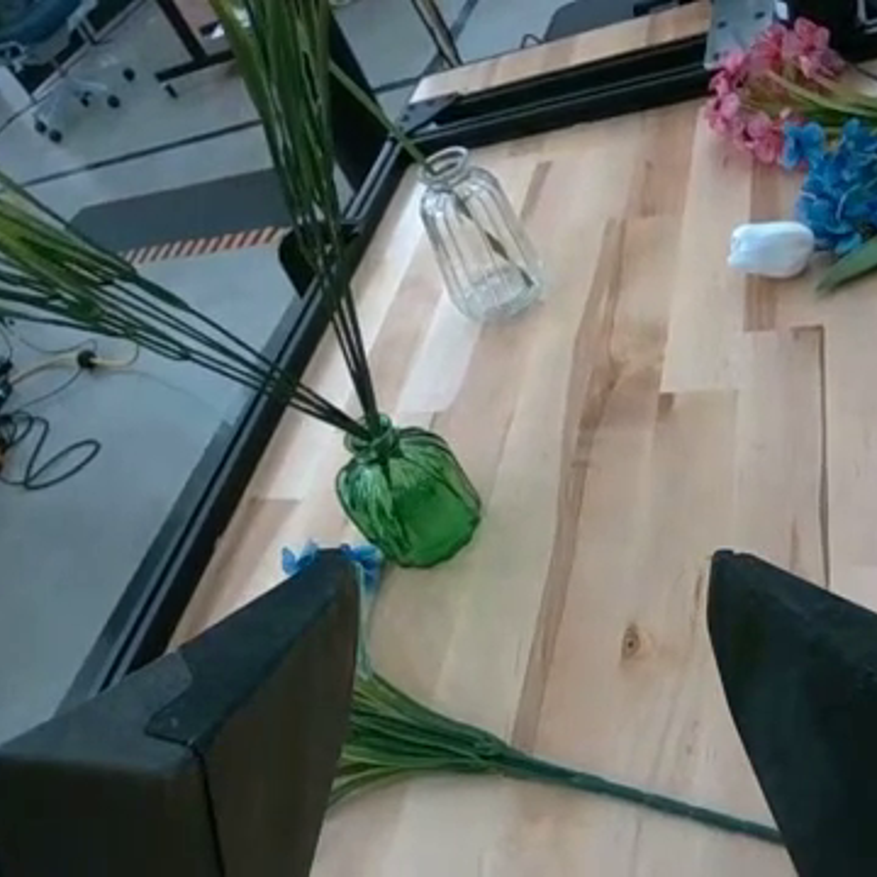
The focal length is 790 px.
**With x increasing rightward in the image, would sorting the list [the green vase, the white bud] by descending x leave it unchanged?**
no

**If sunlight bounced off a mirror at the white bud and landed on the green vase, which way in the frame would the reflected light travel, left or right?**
left

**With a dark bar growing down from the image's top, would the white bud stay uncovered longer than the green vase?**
no

